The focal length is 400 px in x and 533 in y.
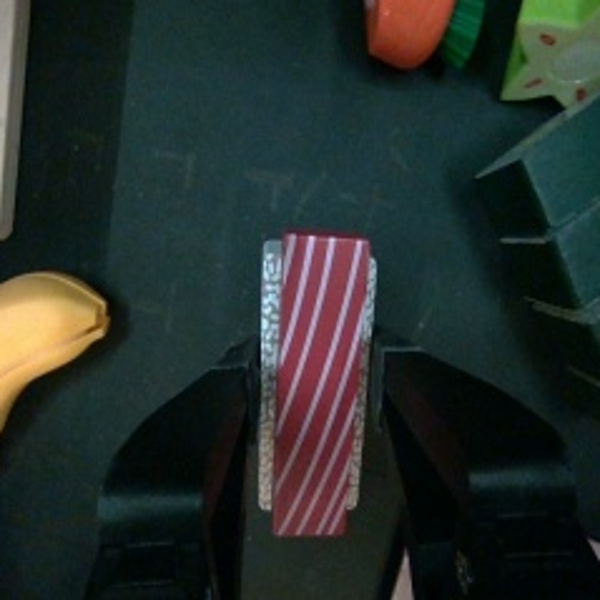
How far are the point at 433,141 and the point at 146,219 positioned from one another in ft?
0.427

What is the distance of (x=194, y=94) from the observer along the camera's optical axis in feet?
0.575

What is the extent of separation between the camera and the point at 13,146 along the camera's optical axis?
17.7 centimetres

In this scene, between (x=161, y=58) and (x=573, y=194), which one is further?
(x=161, y=58)

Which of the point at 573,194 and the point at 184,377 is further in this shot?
the point at 184,377

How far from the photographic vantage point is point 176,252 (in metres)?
0.180

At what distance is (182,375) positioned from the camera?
0.603 feet

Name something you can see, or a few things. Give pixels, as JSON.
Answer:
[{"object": "sushi", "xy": [317, 380]}]

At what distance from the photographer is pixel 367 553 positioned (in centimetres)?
18.8

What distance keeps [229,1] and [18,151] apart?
0.367ft

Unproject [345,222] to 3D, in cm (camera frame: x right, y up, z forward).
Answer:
(2.0, 2.6, 17.4)

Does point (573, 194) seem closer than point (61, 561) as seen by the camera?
Yes

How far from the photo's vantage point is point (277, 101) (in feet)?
0.566

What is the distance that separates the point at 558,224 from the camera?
13.2 cm

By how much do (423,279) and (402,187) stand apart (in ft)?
0.103

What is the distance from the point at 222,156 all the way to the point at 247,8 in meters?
0.049

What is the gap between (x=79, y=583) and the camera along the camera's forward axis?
0.195 m

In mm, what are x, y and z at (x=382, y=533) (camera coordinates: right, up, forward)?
(39, -83, 187)
